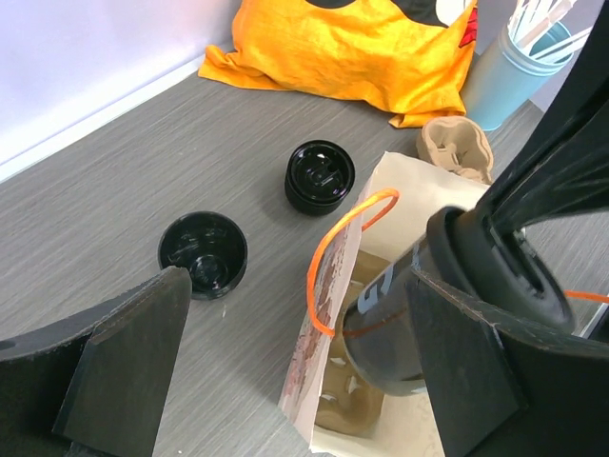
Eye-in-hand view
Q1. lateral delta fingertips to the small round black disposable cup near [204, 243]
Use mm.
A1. Taken left-right from the claw, the small round black disposable cup near [204, 243] is located 113 mm to the left.

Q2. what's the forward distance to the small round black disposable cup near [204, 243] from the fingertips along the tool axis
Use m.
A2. The forward offset of the small round black disposable cup near [204, 243] from the gripper's fingertips along the tool axis is 0.187 m.

